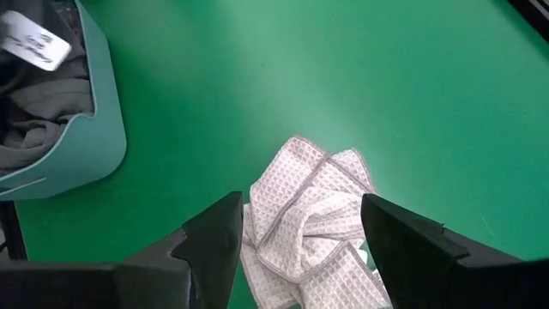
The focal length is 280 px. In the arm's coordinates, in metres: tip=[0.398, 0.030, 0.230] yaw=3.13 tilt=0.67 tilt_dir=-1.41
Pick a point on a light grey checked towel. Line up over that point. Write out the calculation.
Light grey checked towel: pixel (310, 225)
Going straight down, the gripper lands at: (312, 227)
Offset right in the image ≈ -0.002 m
Offset up in the image ≈ 0.002 m
Image right, in the arm's axes = (cos(yaw), sin(yaw)) = (cos(3.13), sin(3.13)) = (-1.000, 0.012)
Image up, in the arm's axes = (-sin(yaw), cos(yaw)) = (-0.012, -1.000)
Move = offset right * image right + offset up * image up = -0.002 * (-1.000, 0.012) + 0.002 * (-0.012, -1.000) = (0.002, -0.002) m
New position = tip + move = (0.398, 0.030) + (0.002, -0.002) = (0.400, 0.028) m
Length of the move = sqrt(0.002^2 + (-0.002)^2) = 0.003 m
Lined up to begin with (within 0.02 m)? 0.003 < 0.02, so yes
